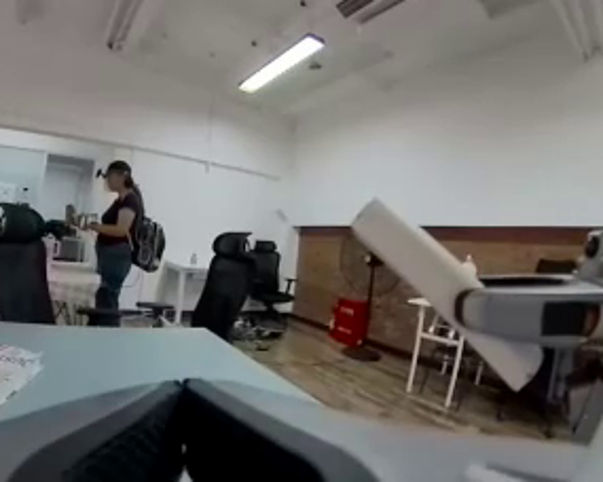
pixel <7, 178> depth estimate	10.4 ft
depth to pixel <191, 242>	12.4 ft
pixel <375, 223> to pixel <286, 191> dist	15.3 ft
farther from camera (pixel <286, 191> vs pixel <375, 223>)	pixel <286, 191>
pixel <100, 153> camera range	12.2 ft
